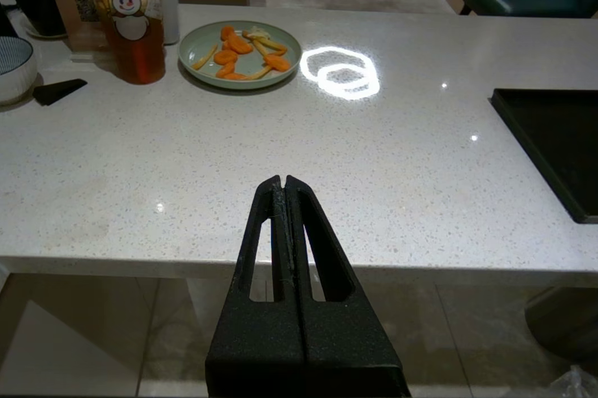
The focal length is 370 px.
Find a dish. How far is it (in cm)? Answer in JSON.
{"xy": [199, 41], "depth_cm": 62.4}
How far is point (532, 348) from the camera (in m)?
1.18
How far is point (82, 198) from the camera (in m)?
0.41
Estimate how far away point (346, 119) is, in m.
0.52
